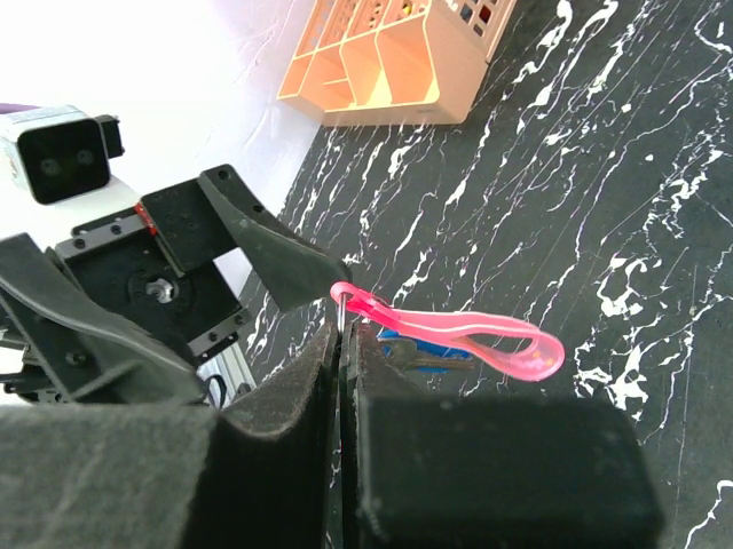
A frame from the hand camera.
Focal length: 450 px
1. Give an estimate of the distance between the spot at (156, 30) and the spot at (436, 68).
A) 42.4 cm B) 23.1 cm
A) 42.4 cm
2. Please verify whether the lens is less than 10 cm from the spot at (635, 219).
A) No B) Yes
A) No
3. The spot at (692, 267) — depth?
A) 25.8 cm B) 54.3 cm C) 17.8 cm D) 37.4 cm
A) 25.8 cm
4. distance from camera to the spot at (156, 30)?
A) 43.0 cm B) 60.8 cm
B) 60.8 cm
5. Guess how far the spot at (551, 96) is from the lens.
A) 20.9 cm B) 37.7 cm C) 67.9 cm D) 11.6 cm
B) 37.7 cm
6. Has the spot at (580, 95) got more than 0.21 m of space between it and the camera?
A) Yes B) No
A) Yes
